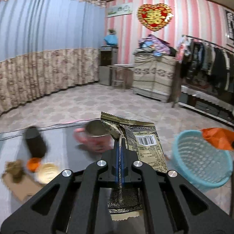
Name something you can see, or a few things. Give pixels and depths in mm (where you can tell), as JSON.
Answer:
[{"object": "basket", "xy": [200, 162], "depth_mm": 350}, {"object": "orange bag", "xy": [218, 137]}, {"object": "pink mug", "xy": [96, 135]}, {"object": "orange scrap", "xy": [33, 163], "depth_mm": 207}, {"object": "black cup", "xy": [34, 144], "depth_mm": 218}, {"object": "cream lid", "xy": [47, 173], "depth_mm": 198}]

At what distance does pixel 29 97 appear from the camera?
1.658 metres

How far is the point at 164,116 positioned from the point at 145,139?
4.893 ft

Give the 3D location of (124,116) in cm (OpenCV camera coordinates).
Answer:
(9.7, -0.8, 143.9)

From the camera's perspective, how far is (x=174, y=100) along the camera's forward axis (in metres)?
1.973

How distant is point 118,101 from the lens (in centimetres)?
187.5

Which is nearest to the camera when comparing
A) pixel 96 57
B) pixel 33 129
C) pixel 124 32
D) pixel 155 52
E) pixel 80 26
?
pixel 33 129

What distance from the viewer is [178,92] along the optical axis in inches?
74.14

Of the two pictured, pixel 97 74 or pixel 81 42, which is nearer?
pixel 81 42

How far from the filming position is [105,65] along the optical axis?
2598 mm

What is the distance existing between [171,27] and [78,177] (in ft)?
8.773

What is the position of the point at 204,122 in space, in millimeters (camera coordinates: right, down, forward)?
(1397, 92, 1378)

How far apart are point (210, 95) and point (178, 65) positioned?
31.77 inches

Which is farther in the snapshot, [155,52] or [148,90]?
[148,90]

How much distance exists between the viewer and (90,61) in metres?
2.540

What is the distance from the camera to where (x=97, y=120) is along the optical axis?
0.978 feet

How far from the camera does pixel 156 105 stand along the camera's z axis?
1.832m

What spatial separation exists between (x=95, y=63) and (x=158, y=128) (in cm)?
235.9
